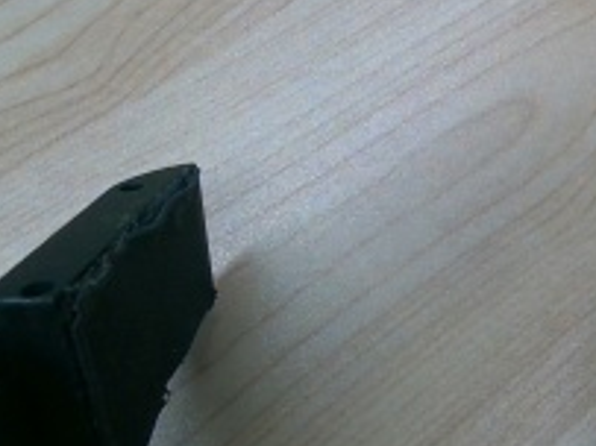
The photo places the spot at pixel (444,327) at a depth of 98 millimeters.
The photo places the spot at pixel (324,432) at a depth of 95 millimeters.
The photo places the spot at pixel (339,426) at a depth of 95 millimeters.
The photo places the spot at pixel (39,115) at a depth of 124 millimeters.
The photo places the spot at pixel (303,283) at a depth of 104 millimeters.
